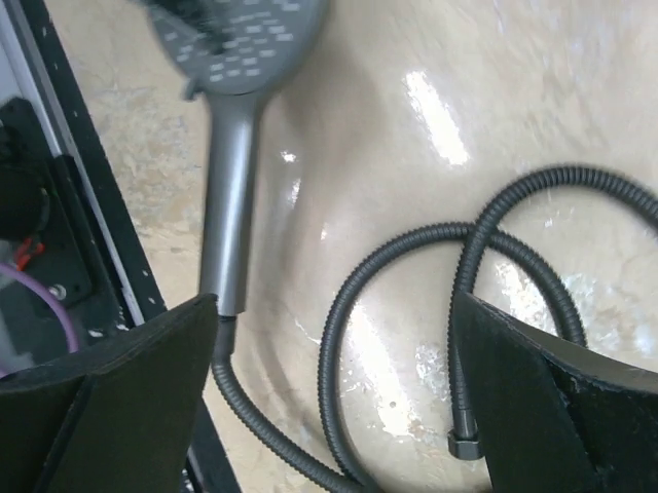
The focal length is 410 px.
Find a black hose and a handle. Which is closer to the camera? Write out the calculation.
Black hose: pixel (480, 235), depth ≈ 24.8 cm
Handle: pixel (233, 113), depth ≈ 22.1 cm
Depths: 22.1 < 24.8
Closer: handle
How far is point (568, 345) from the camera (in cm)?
9.4
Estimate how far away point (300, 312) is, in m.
0.307
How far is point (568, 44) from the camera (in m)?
0.255
